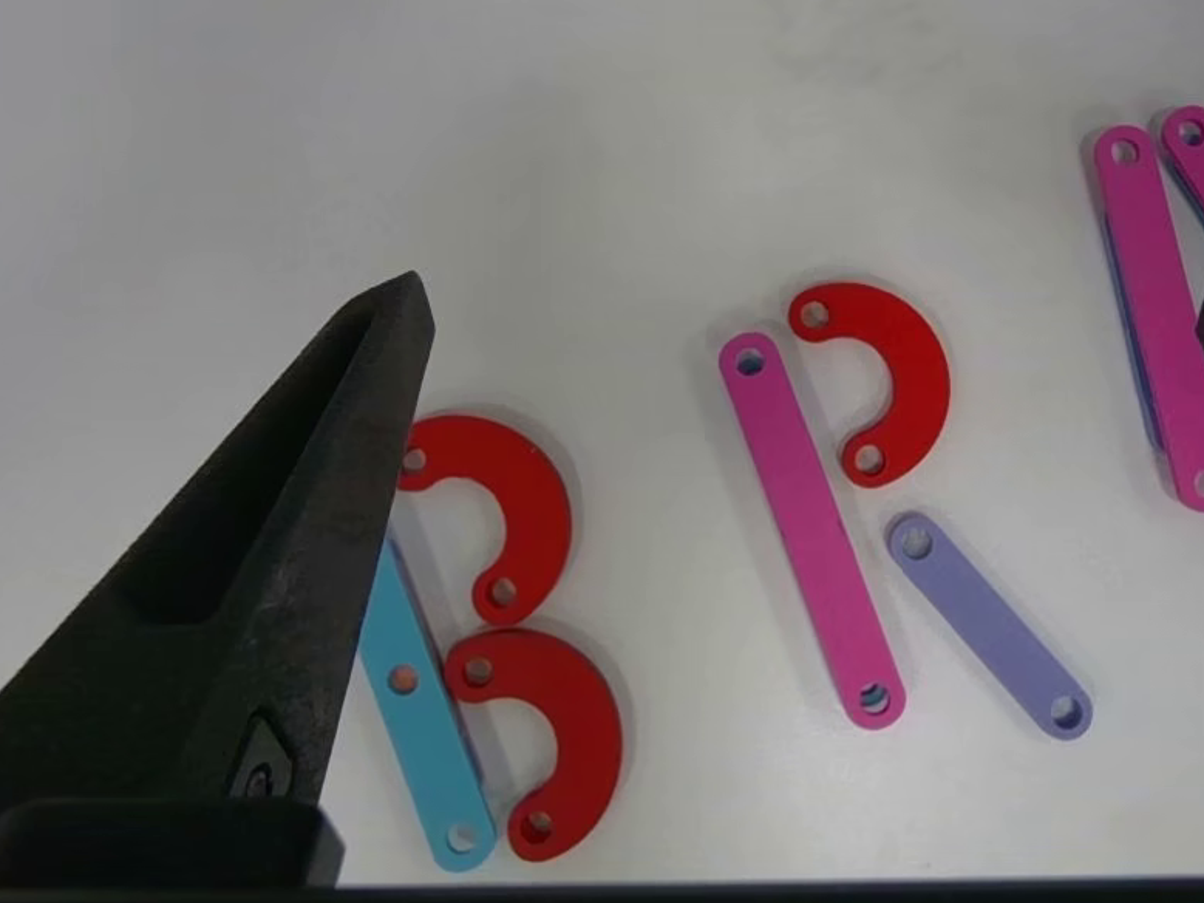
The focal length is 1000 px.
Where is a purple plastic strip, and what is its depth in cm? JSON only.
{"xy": [1019, 661], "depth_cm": 31.8}
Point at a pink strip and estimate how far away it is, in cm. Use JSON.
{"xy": [750, 359], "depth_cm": 32.6}
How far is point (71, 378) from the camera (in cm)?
32.5
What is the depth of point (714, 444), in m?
0.328
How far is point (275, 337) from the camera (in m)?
0.328
